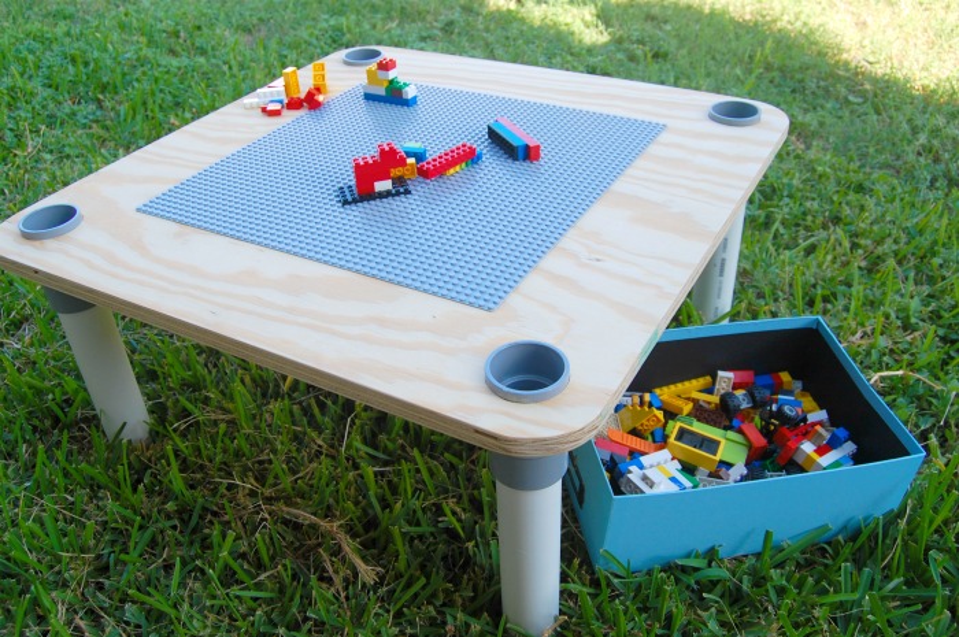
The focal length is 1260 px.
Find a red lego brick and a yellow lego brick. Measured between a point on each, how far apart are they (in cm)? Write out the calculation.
Red lego brick: at (445, 160), depth ≈ 124.7 cm
Yellow lego brick: at (695, 447), depth ≈ 132.2 cm
Difference across the image ≈ 39.0 cm
Depth difference = 132.2 − 124.7 = 7.5 cm
Straight-line distance = √(difference across the image² + depth difference²) = √(39.0² + 7.5²) = 39.7 cm
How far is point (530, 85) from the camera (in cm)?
146.1
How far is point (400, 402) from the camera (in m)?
0.993
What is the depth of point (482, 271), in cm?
111.3
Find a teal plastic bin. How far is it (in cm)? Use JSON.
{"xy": [763, 497], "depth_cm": 117.5}
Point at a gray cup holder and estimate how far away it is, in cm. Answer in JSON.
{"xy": [528, 371], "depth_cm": 102.8}
